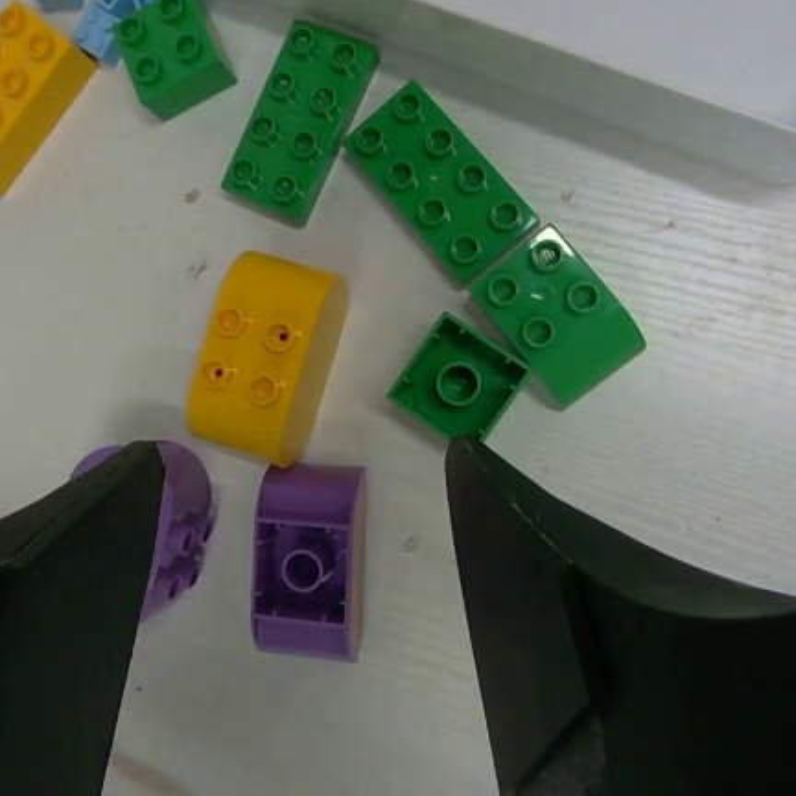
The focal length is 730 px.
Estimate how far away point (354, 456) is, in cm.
24.5
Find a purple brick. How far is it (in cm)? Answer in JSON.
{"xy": [310, 561], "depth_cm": 22.7}
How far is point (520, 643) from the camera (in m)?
0.091
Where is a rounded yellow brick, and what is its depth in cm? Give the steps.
Pixel: (266, 356)
Edge pixels: (238, 450), (293, 263)
Size in the image = sqrt((293 - 238)**2 + (450 - 263)**2) = 195 px
True size ~ 5.9 cm
Distance from the camera = focal length * true size / size in the image = 730 * 5.9 / 195 = 22.1 cm
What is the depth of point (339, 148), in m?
0.250
